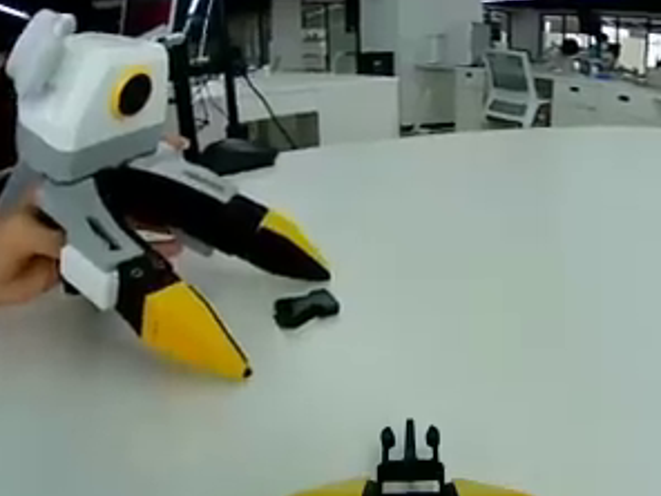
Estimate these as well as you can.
<question>Which is further into the scene, point (190,461) or point (407,226)?</question>
<answer>point (407,226)</answer>
<question>From where the camera is, is point (412,264) the more distant one compared to point (371,1)? (yes/no)</question>
<answer>No.</answer>
<question>Report the depth value at point (619,206). In centimeters, please. Leave out the unit.</question>
<answer>34.7</answer>
<question>distance from camera to point (280,421), in centimeters? Leave out the unit.</question>
<answer>16.5</answer>
<question>Give an estimate of the distance between point (619,206) and point (190,461). In centimeters, please. Leave out the unit.</question>
<answer>37.3</answer>
